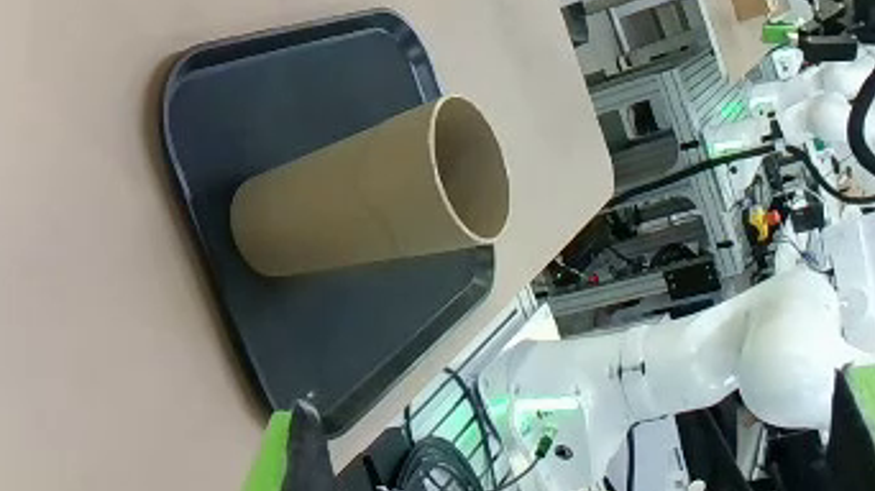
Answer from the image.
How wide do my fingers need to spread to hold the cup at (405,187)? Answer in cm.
7.2 cm.
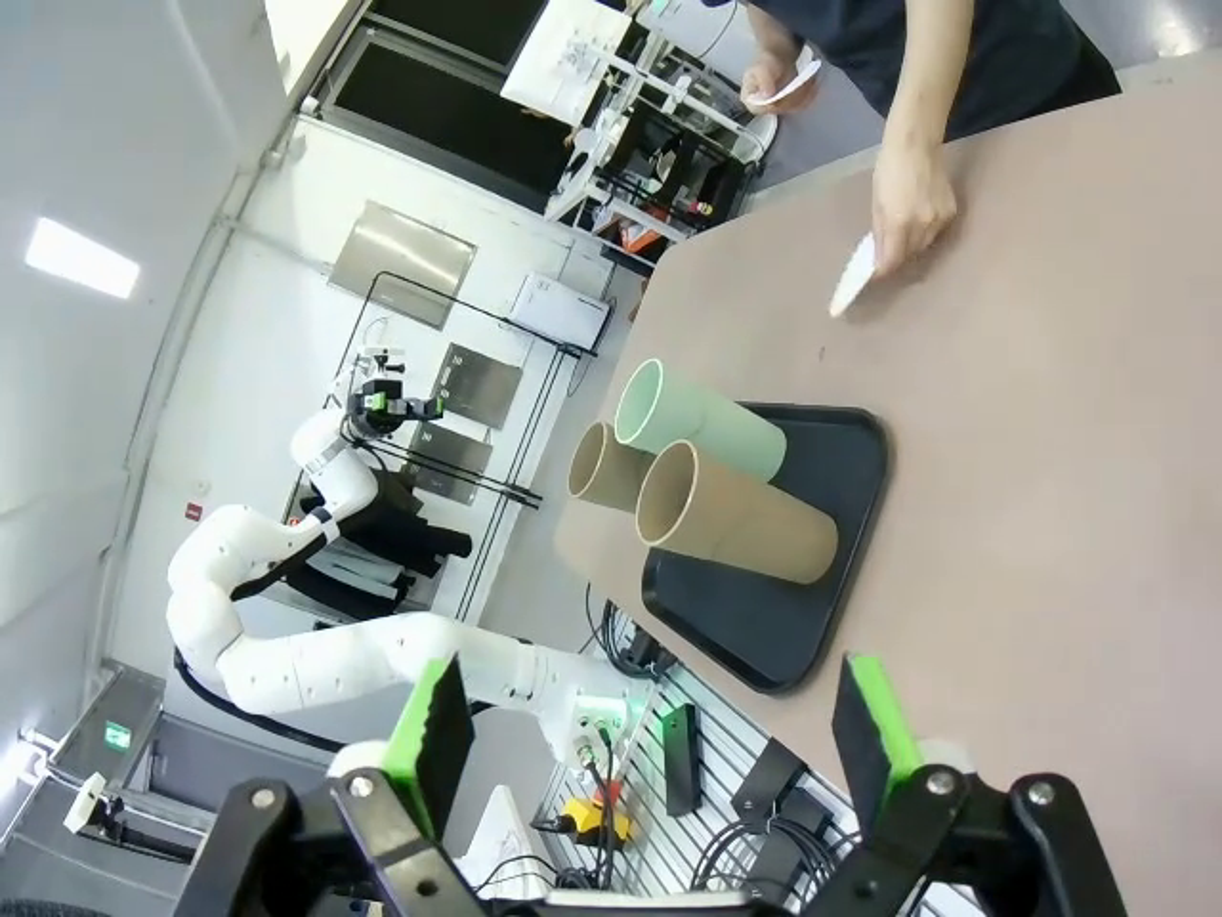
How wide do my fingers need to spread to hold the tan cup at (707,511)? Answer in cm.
7.2 cm.
